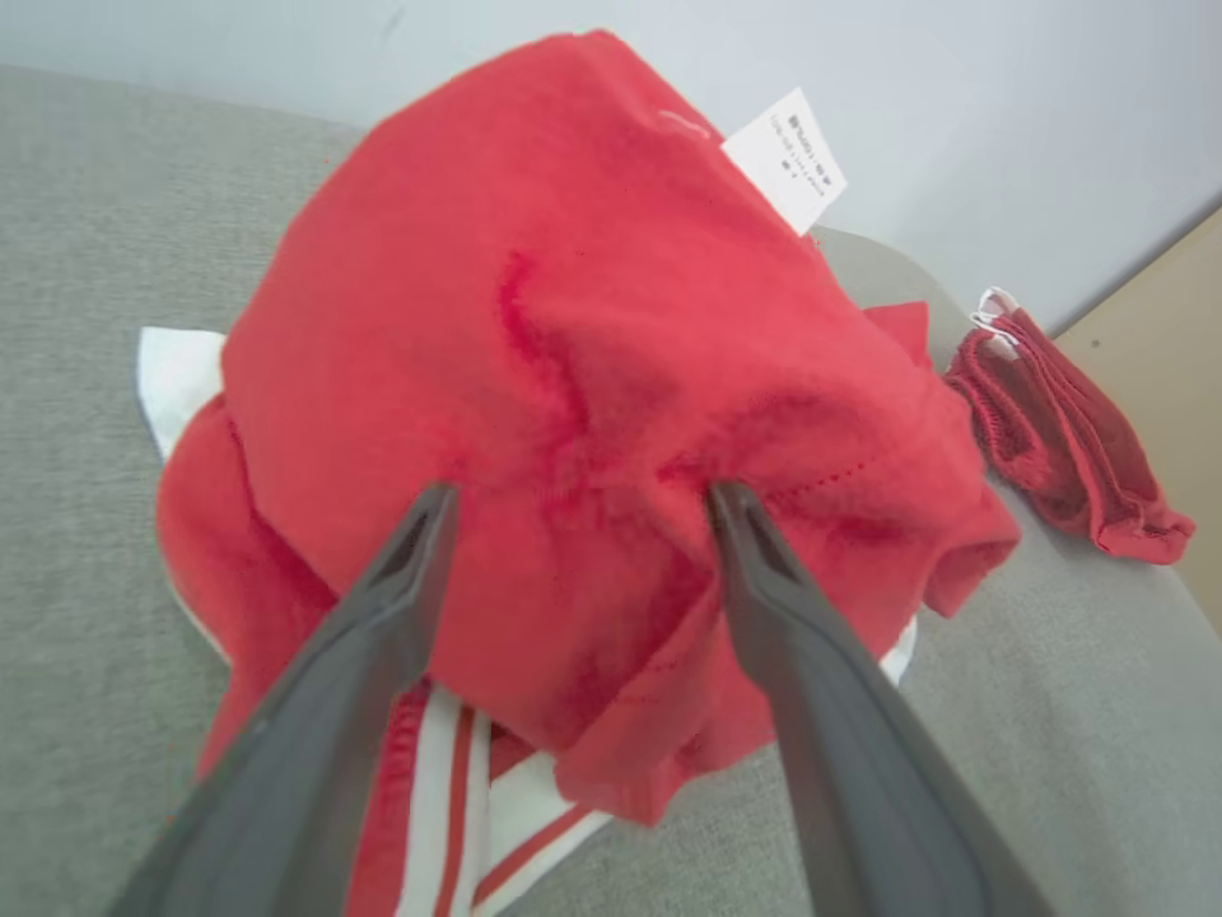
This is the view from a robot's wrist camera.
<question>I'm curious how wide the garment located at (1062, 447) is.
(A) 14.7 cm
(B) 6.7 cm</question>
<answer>(B)</answer>
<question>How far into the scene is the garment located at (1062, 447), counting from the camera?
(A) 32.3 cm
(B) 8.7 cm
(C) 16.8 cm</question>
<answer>(A)</answer>
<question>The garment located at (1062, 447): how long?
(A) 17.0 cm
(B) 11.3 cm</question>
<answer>(A)</answer>
